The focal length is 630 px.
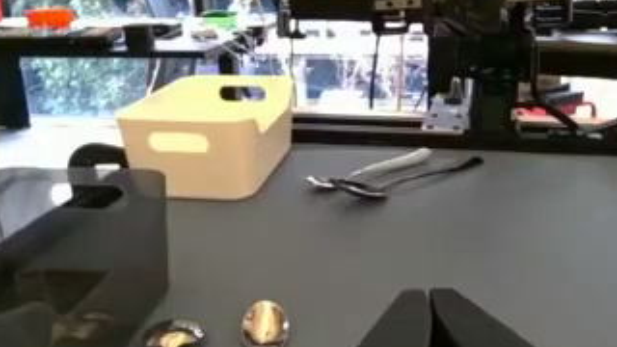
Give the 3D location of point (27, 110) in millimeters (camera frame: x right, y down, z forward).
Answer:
(-1530, -338, 3598)

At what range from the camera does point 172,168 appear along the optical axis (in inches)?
23.64

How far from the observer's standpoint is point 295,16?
129.9 cm

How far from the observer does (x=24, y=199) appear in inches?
18.62

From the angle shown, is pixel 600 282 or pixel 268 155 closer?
pixel 600 282

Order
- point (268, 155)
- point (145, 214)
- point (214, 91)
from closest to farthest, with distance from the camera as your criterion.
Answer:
point (145, 214)
point (268, 155)
point (214, 91)

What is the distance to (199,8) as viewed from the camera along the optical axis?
3.313 meters

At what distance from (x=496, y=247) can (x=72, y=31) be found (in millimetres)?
2085

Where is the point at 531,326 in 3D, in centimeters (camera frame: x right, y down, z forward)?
(14.2, 9.8, 38.2)

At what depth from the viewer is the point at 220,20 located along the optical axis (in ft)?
8.149

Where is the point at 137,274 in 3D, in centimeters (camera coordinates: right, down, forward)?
(-10.6, 6.4, 40.2)

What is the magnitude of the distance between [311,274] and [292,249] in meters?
0.045

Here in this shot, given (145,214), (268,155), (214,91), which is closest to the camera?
(145,214)

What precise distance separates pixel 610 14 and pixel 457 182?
605mm

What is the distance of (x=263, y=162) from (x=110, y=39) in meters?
1.718

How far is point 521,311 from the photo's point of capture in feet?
1.309

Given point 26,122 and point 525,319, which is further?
point 26,122

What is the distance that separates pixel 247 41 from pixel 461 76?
1.700 metres

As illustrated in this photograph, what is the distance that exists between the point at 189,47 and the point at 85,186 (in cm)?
174.8

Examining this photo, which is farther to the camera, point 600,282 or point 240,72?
point 240,72

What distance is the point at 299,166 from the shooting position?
27.07 inches

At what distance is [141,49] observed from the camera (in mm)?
2148

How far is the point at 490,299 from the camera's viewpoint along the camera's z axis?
414 millimetres
